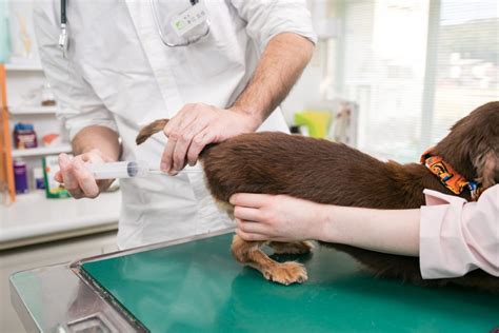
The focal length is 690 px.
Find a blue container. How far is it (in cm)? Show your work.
Location: (20, 176)
Edge pixels: (19, 160), (22, 192)
Apparent size = sqrt((22 - 19)**2 + (192 - 160)**2) = 32 px
True size ~ 8.0 cm
Depth = focal length * true size / apparent size = 690 * 8.0 / 32 = 172.5 cm
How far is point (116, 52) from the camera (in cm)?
114.0
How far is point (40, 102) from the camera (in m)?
1.797
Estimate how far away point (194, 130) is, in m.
0.934
